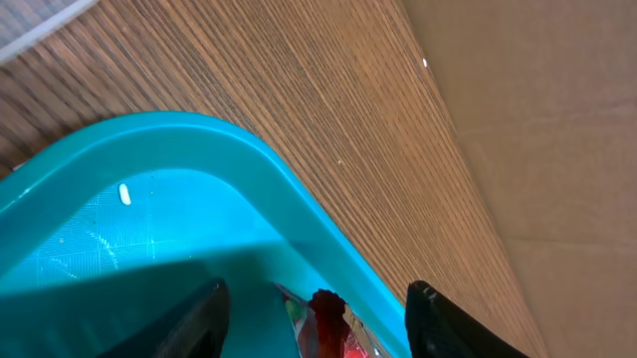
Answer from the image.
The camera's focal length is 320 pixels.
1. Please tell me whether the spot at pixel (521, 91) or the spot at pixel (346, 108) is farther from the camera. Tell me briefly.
Looks like the spot at pixel (521, 91).
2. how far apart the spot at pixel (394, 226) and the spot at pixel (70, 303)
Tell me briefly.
Best guess: 16.5 centimetres.
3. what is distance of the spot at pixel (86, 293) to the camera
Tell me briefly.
Approximately 8.9 centimetres.
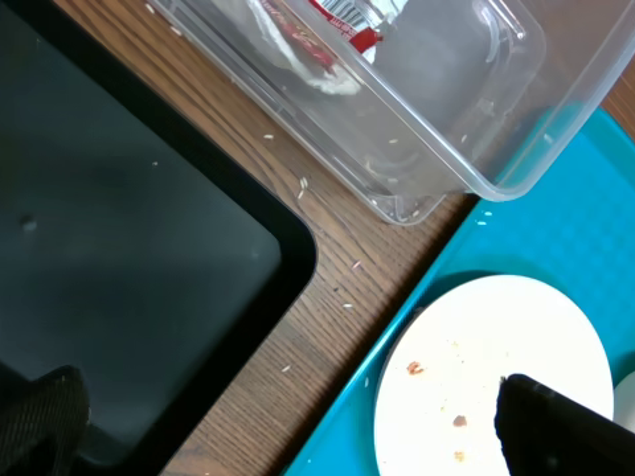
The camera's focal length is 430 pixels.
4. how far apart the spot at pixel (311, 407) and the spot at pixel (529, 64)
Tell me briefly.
Best guess: 28.7 centimetres.
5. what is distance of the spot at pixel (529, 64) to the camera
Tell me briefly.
Approximately 31.9 centimetres.
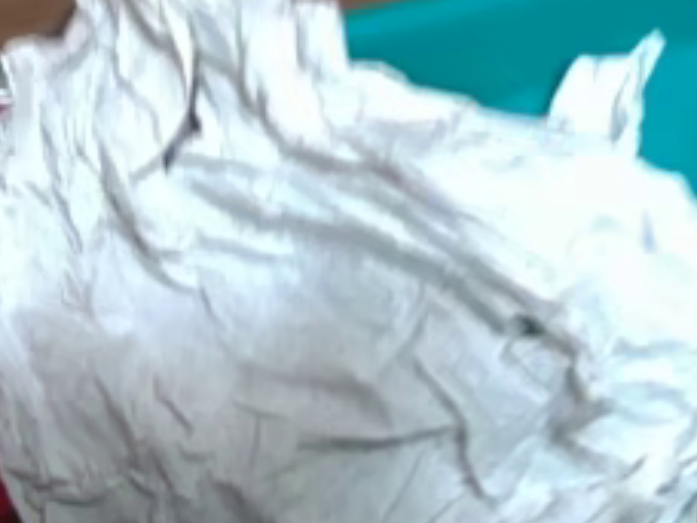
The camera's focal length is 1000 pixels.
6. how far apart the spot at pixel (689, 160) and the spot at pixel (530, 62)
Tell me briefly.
Best guess: 3.2 centimetres.
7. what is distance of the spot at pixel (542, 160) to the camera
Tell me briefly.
Approximately 12.0 centimetres.
